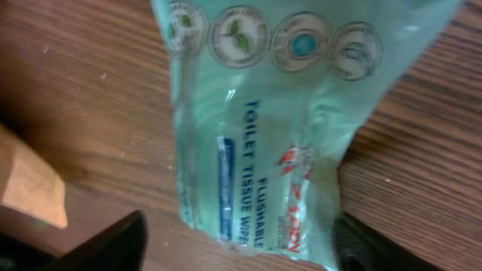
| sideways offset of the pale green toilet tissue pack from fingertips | 1.3 cm right |
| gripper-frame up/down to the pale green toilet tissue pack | 6.2 cm up |
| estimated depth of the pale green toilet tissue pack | 6.0 cm |
